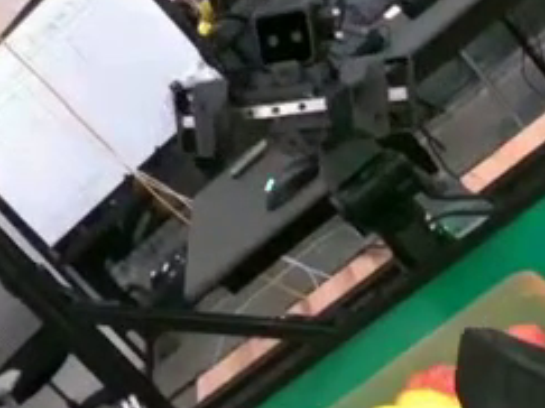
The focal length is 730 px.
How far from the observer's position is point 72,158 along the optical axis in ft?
11.233

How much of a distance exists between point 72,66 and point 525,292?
3072 mm

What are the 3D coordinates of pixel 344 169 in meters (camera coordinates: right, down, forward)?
(0.072, -0.036, 0.799)

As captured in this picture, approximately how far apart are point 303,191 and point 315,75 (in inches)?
24.76

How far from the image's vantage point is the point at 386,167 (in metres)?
0.807

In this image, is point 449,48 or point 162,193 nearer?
point 449,48

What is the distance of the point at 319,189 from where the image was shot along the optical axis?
117.2cm

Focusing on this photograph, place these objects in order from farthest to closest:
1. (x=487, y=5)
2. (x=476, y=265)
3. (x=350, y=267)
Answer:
(x=487, y=5)
(x=350, y=267)
(x=476, y=265)

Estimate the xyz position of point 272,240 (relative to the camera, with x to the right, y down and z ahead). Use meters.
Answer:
(-0.004, 0.059, 1.177)

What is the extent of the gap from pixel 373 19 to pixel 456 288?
2.453 feet

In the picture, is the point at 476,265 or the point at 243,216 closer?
the point at 476,265

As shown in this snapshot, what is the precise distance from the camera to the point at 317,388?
808 millimetres

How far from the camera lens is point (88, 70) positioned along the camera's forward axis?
3372 mm

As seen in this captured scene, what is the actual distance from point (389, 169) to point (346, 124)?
0.255m

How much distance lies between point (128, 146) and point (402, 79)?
2.996 meters

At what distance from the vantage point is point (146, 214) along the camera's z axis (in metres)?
3.574

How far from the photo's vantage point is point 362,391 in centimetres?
61.2

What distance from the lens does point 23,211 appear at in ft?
11.264

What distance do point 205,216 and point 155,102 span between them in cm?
199.2

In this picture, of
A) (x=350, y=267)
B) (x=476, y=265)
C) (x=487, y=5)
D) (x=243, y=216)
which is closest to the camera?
(x=476, y=265)

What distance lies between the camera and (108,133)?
3425 mm

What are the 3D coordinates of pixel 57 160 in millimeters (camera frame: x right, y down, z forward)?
(-1037, -213, 3413)
